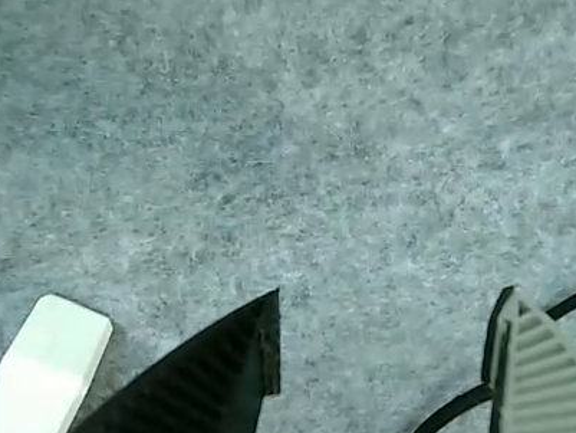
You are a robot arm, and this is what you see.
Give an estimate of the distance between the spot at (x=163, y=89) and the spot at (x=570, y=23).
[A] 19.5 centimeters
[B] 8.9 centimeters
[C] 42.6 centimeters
B
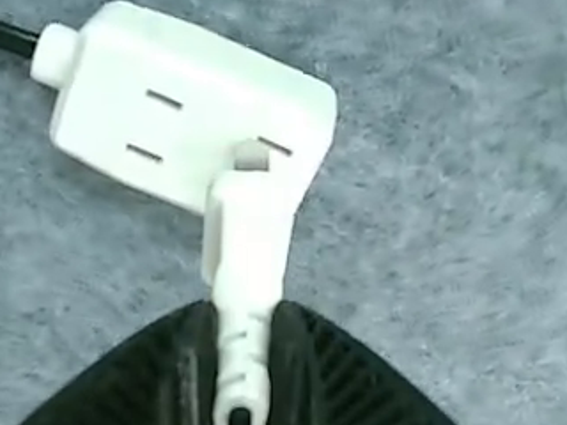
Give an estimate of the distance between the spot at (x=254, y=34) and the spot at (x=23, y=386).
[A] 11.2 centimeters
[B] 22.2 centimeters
A
